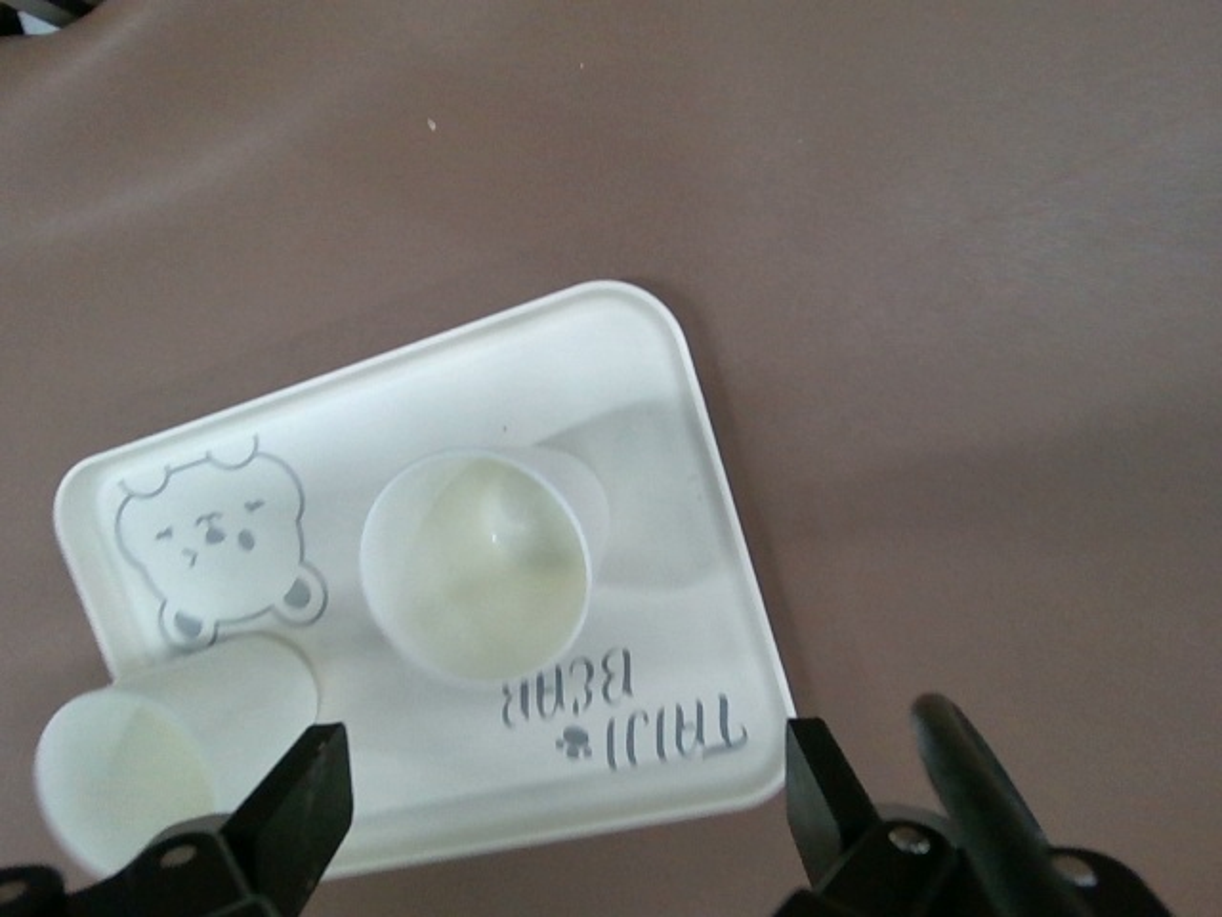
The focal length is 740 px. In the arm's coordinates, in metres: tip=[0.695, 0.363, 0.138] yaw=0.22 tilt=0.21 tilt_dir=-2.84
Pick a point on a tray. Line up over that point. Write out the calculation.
Tray: pixel (655, 725)
Going straight down, the gripper lands at: (661, 559)
Error right in the image: about -0.002 m
Error up in the image: about -0.073 m
Image right, in the arm's axes = (cos(yaw), sin(yaw)) = (cos(0.22), sin(0.22)) = (0.976, 0.218)
Image up, in the arm's axes = (-sin(yaw), cos(yaw)) = (-0.218, 0.976)
Move = error right * image right + error up * image up = -0.002 * (0.976, 0.218) + (-0.073) * (-0.218, 0.976) = (0.014, -0.072) m
Target = tip + move = (0.695, 0.363) + (0.014, -0.072) = (0.709, 0.291) m
Distance to move = sqrt(0.014^2 + (-0.072)^2) = 0.073 m
Lined up before the move (within 0.02 m)? 0.073 >= 0.02, so no
